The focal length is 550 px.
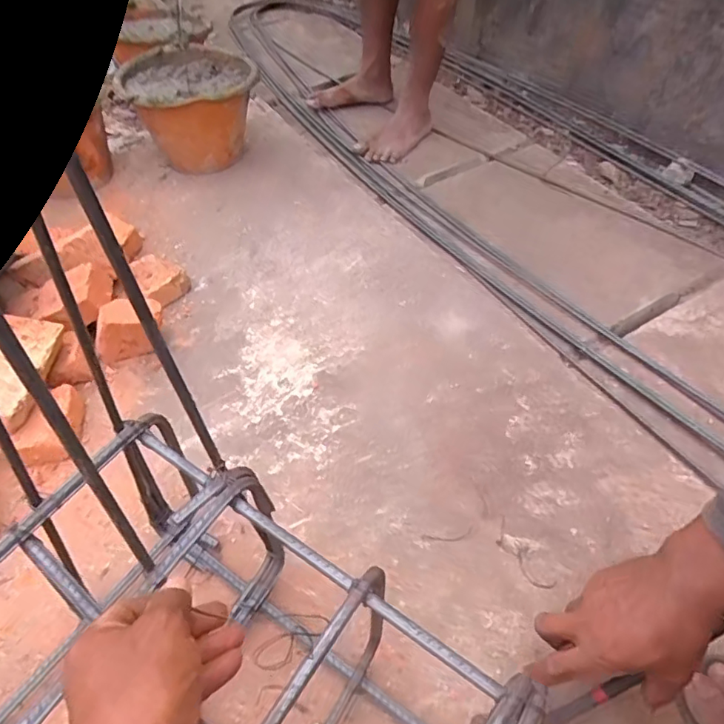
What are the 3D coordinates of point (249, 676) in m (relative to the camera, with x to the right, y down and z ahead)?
(-0.104, 0.292, 0.507)

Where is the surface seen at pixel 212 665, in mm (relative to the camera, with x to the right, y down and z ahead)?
(-90, 183, 328)

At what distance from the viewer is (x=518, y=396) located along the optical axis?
726 mm

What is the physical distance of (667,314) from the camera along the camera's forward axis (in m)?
1.025

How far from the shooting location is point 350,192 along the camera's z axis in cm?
104.4

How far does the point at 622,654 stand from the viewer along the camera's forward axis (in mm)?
403

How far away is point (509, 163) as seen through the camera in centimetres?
135.2

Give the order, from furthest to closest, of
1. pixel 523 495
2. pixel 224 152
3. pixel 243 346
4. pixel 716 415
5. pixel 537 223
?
pixel 537 223 > pixel 224 152 > pixel 716 415 > pixel 243 346 > pixel 523 495

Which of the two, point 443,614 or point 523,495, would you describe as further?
point 523,495

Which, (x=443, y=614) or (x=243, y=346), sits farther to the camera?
(x=243, y=346)

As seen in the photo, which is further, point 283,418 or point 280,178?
point 280,178

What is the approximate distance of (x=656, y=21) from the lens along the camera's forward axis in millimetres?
1190

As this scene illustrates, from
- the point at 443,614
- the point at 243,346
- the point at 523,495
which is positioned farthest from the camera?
the point at 243,346

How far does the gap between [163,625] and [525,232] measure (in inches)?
47.02

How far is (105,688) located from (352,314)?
629mm

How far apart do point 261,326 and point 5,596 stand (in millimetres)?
443

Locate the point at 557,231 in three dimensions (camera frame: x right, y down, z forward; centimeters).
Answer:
(44.5, -29.7, 123.9)

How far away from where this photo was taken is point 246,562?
0.579 metres

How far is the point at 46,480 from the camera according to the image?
649 millimetres

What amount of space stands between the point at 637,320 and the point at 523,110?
0.809 m

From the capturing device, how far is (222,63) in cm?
101.5

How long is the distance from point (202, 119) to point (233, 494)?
0.778 meters

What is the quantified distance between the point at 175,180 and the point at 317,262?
380 mm
